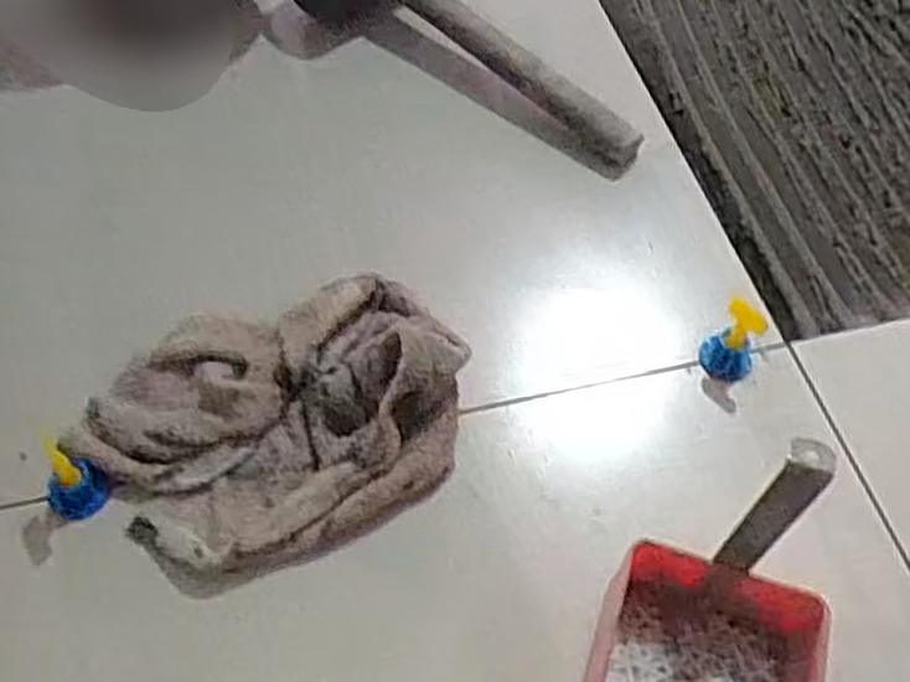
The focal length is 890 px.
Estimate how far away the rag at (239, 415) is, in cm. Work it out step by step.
Edge pixels: (131, 539), (427, 310)
Actual span ≈ 21.4 cm
Span in the image = sqrt((427 - 131)^2 + (539 - 310)^2) = 374 px
Distance = focal length * actual span / span in the image = 890 * 21.4 / 374 = 50.9 cm
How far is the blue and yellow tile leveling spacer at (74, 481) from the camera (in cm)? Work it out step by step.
Edge pixels: (58, 443), (59, 517)
Actual span ≈ 4.0 cm
Span in the image = sqrt((59 - 58)^2 + (517 - 443)^2) = 74 px
Distance = focal length * actual span / span in the image = 890 * 4.0 / 74 = 48.1 cm
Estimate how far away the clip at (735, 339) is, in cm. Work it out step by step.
Edge pixels: (758, 309), (711, 378)
Actual span ≈ 5.2 cm
Span in the image = sqrt((758 - 711)^2 + (378 - 309)^2) = 83 px
Distance = focal length * actual span / span in the image = 890 * 5.2 / 83 = 55.8 cm
